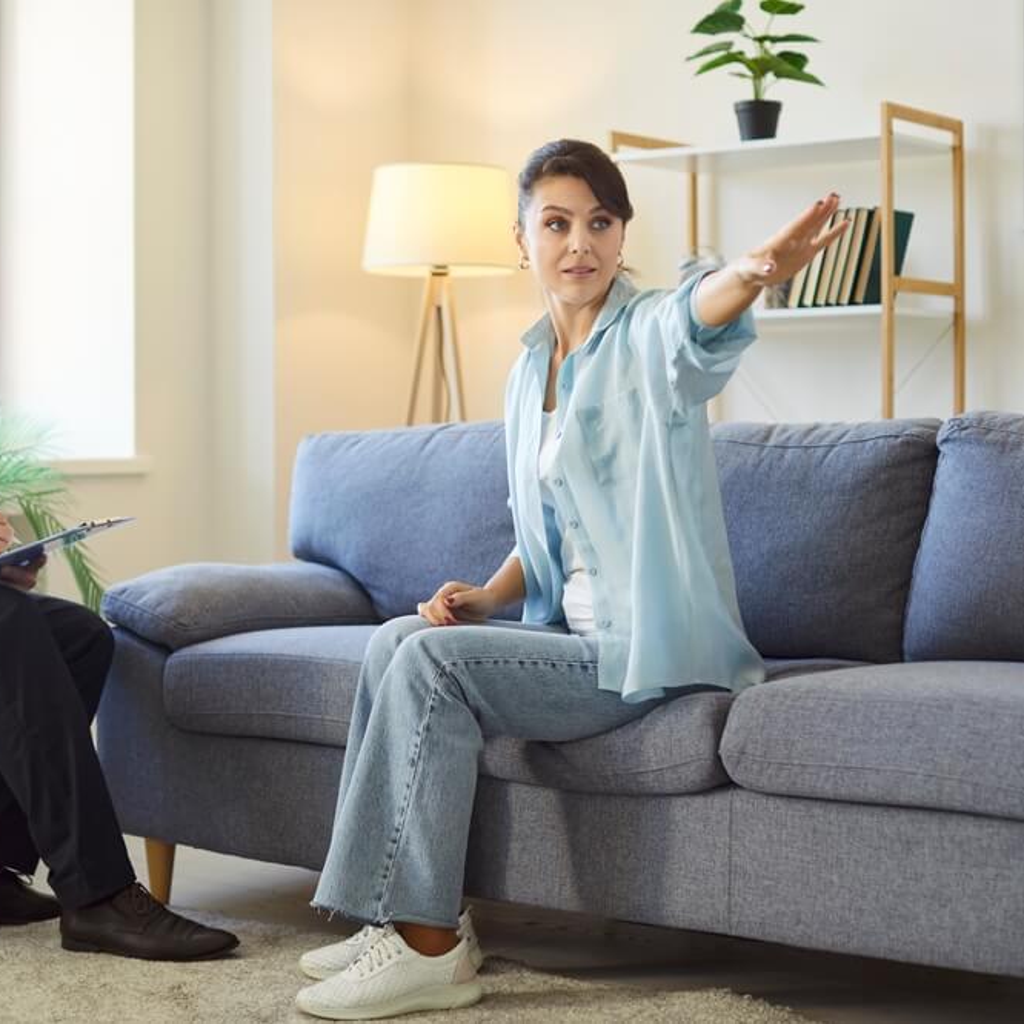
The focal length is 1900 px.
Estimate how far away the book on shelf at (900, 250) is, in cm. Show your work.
Edge pixels: (899, 210), (878, 304)
True span ≈ 20.7 cm
Span in the image = √((899 − 878)² + (304 − 210)²) = 96 px
Distance = focal length × true span ÷ span in the image = 1900 × 20.7 ÷ 96 = 409.7 cm
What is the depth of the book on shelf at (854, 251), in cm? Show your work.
Edge pixels: (860, 207), (840, 304)
True span ≈ 21.3 cm
Span in the image = √((860 − 840)² + (304 − 207)²) = 99 px
Distance = focal length × true span ÷ span in the image = 1900 × 21.3 ÷ 99 = 408.8 cm
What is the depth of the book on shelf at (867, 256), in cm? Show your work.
Edge pixels: (878, 207), (856, 304)
True span ≈ 21.5 cm
Span in the image = √((878 − 856)² + (304 − 207)²) = 99 px
Distance = focal length × true span ÷ span in the image = 1900 × 21.5 ÷ 99 = 412.6 cm
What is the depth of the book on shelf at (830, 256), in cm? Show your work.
Edge pixels: (839, 209), (822, 307)
True span ≈ 21.6 cm
Span in the image = √((839 − 822)² + (307 − 209)²) = 99 px
Distance = focal length × true span ÷ span in the image = 1900 × 21.6 ÷ 99 = 414.5 cm
